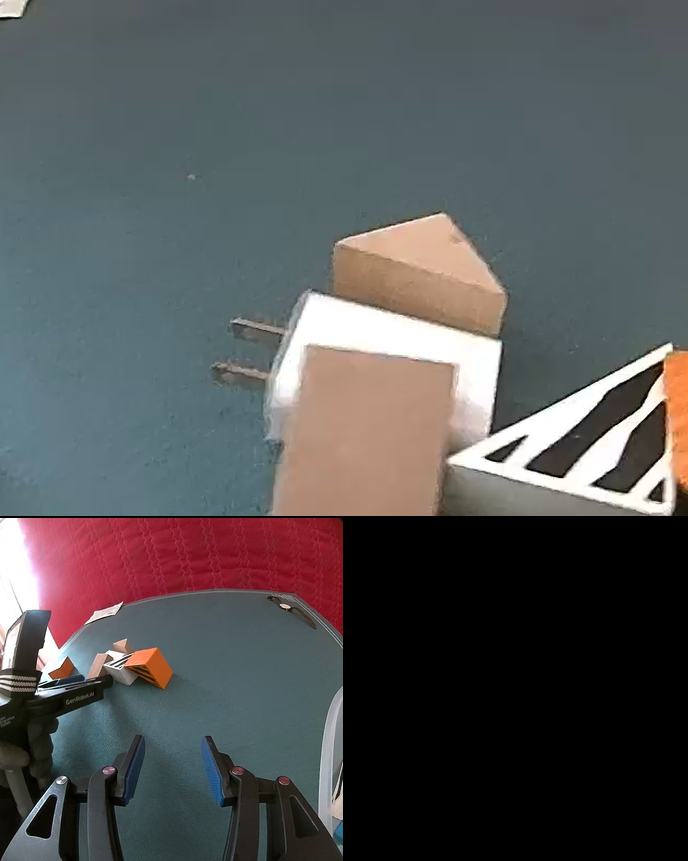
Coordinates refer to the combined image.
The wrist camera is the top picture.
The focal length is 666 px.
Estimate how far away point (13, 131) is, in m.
0.236
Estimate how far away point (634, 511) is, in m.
0.101
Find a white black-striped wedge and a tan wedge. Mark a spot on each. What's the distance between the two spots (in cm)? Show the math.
White black-striped wedge: at (581, 466), depth ≈ 10.6 cm
Tan wedge: at (417, 271), depth ≈ 13.7 cm
Offset in the image plane ≈ 4.4 cm
Depth offset = 13.7 − 10.6 = 3.1 cm
Distance = √(offset in the image plane² + depth offset²) = √(4.4² + 3.1²) = 5.4 cm
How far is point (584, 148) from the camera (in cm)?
22.1
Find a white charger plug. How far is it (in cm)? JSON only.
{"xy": [385, 328], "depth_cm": 13.5}
